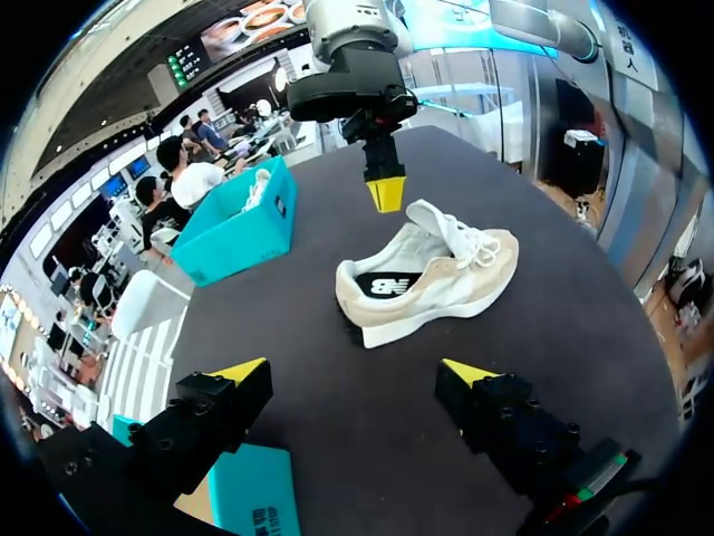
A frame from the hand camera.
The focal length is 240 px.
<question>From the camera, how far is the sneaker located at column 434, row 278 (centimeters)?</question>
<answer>Roughly 25.5 cm from the viewpoint.</answer>
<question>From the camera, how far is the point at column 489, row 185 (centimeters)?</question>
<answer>Roughly 49.0 cm from the viewpoint.</answer>
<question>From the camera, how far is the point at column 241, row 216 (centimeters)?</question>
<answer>Roughly 43.7 cm from the viewpoint.</answer>
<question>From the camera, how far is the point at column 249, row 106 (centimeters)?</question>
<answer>Roughly 462.0 cm from the viewpoint.</answer>
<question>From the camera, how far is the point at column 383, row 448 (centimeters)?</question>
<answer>Roughly 22.5 cm from the viewpoint.</answer>
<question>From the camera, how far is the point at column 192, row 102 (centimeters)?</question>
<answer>Roughly 417.2 cm from the viewpoint.</answer>
